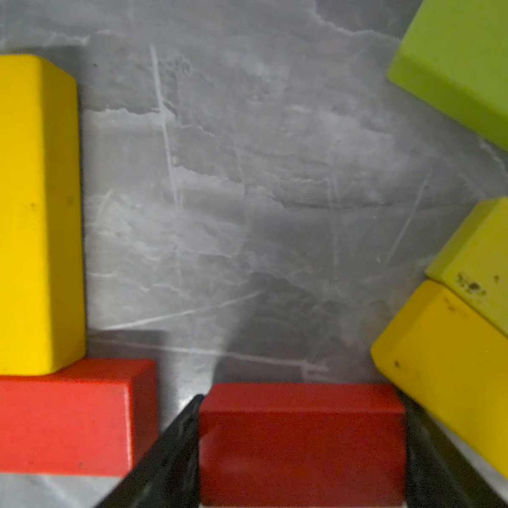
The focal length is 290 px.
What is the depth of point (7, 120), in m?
0.078
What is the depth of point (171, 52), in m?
0.089
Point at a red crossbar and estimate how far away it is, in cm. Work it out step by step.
Position in the image: (50, 418)
Edges: (54, 374), (54, 474)
Apparent size = 474 − 374 = 100 px
Real size ≈ 2.7 cm
Depth = focal length × real size / apparent size = 290 × 2.7 / 100 = 7.8 cm
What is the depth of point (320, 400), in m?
0.081
